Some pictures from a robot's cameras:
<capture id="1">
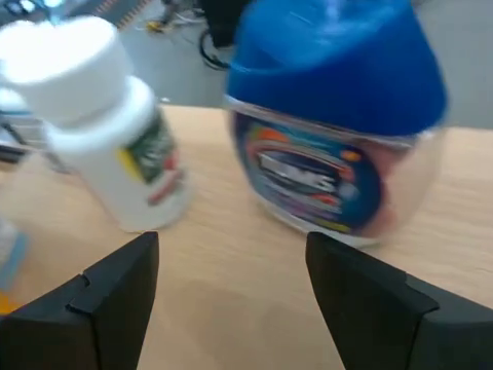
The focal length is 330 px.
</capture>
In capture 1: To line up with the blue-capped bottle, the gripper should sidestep right.
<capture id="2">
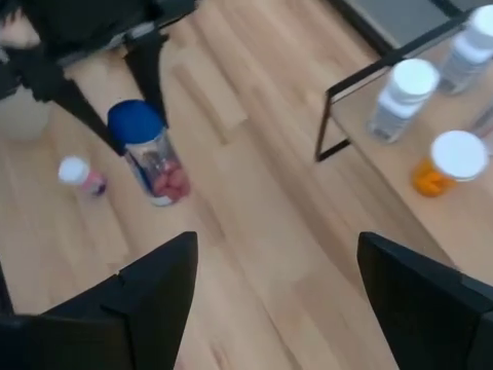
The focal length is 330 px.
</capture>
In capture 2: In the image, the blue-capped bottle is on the left.
